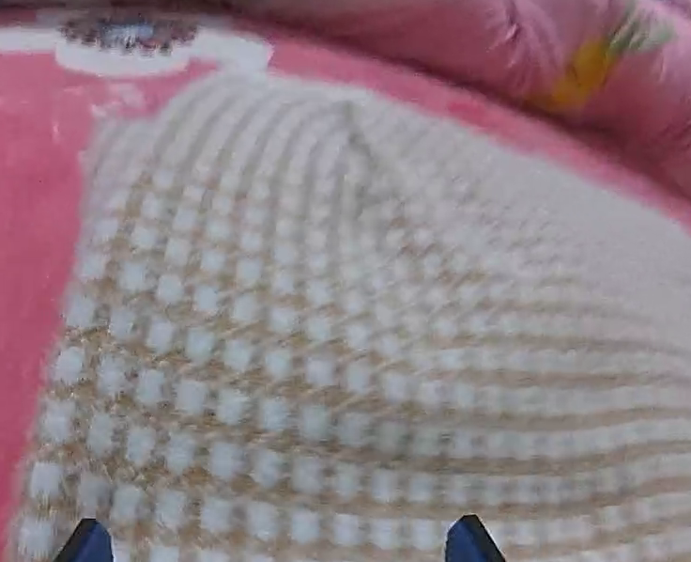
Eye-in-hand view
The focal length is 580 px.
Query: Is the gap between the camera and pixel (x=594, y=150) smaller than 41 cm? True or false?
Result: false
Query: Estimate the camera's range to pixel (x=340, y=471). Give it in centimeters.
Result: ~14.8 cm
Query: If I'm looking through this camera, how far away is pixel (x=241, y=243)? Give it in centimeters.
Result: ~17.9 cm
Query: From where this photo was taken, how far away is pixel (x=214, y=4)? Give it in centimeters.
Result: ~59.2 cm
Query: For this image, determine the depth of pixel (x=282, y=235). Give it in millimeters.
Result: ~191 mm
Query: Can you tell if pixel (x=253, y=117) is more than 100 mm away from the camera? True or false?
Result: true
